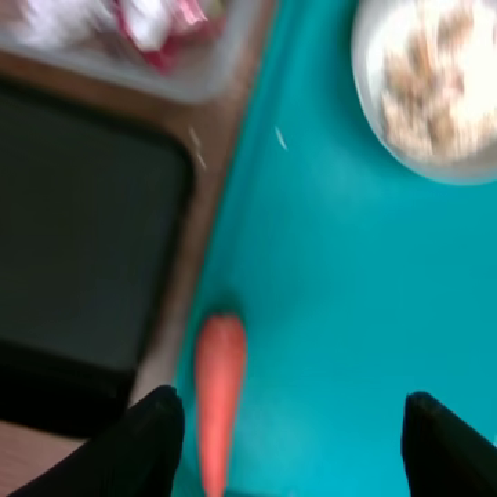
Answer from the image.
Compared with the scrap-filled bowl at (465, 122), the jaws are further to the left in the image.
As viewed by the camera, the teal tray at (481, 294) sits, relative to the gripper fingers, on the right.
The way the scrap-filled bowl at (465, 122) must go, vertically in the frame, to land at the teal tray at (481, 294) is down.
